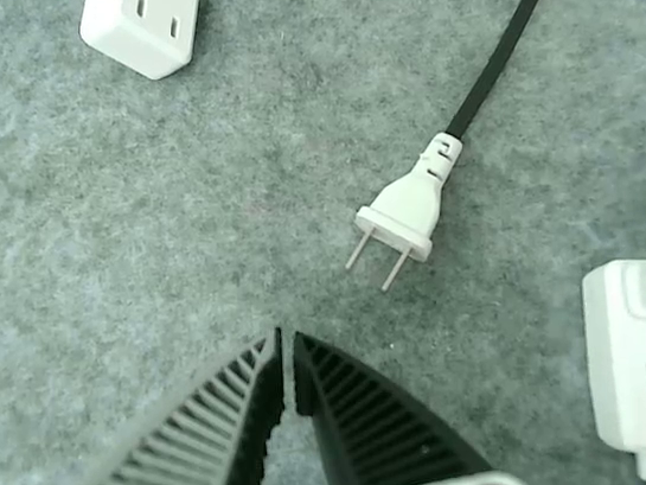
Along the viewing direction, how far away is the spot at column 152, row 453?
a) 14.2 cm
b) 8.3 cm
b
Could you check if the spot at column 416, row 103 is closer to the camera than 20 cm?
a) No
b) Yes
b
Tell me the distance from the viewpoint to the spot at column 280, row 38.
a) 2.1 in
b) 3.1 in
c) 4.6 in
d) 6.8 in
d
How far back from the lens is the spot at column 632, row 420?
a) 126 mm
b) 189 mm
a
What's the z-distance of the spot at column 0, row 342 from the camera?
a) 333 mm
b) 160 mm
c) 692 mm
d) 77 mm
b
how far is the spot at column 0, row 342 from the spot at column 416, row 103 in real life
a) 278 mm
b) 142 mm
b
